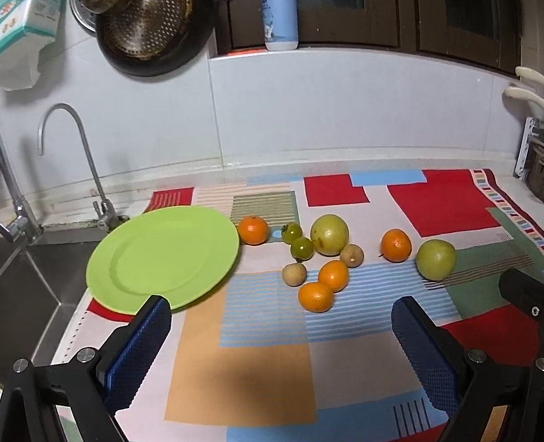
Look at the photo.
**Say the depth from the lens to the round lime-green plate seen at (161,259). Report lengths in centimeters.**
35.1

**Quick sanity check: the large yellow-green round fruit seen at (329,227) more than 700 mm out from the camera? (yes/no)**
No.

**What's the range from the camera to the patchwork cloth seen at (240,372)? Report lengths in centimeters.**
21.6

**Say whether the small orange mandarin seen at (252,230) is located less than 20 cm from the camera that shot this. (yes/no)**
No.

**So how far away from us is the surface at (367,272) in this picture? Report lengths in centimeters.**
30.7

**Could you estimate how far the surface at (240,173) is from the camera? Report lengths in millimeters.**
505

